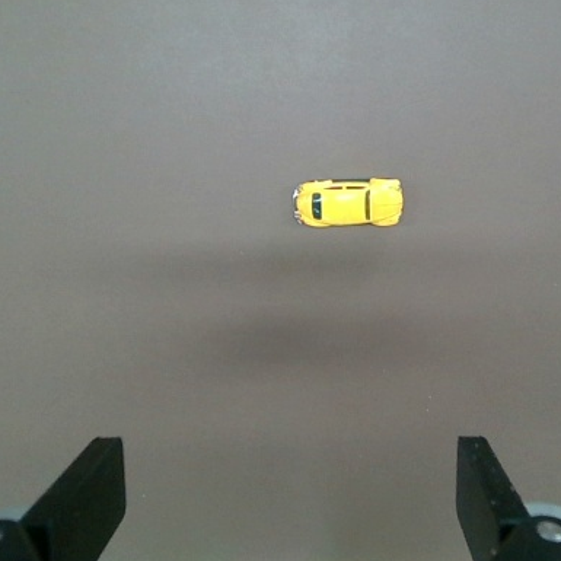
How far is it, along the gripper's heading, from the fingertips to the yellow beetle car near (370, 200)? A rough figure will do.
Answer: 40 cm
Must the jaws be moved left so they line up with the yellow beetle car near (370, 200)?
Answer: no
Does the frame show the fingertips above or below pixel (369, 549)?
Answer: above
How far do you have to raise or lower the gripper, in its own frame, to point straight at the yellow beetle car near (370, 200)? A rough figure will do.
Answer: up by 6 cm
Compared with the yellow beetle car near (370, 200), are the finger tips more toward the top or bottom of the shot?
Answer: bottom
